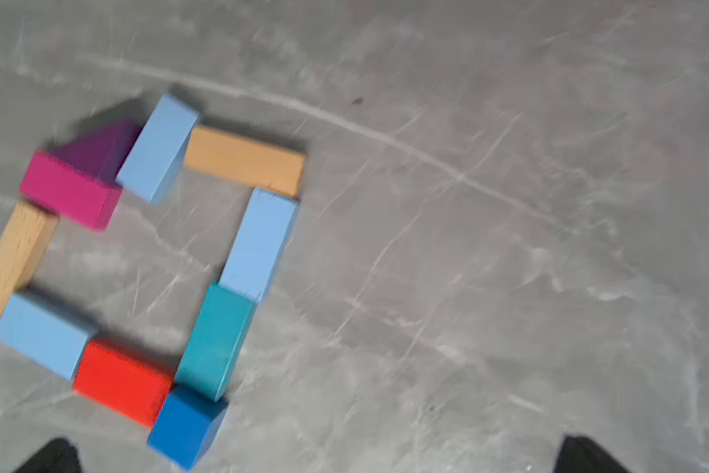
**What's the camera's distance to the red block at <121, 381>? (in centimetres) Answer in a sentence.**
Seen from the camera, the red block at <121, 381> lies at a depth of 30.2 centimetres.

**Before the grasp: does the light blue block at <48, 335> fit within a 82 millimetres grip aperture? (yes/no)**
yes

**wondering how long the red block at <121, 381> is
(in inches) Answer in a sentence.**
The true length of the red block at <121, 381>, not its pixel size, is 2.3 inches.

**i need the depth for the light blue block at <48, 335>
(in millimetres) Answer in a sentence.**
Seen from the camera, the light blue block at <48, 335> lies at a depth of 313 millimetres.

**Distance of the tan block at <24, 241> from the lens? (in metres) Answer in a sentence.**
The range from the camera to the tan block at <24, 241> is 0.322 metres.

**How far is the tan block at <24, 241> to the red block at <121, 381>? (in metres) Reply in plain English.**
Straight-line distance, the tan block at <24, 241> to the red block at <121, 381>: 0.108 metres.

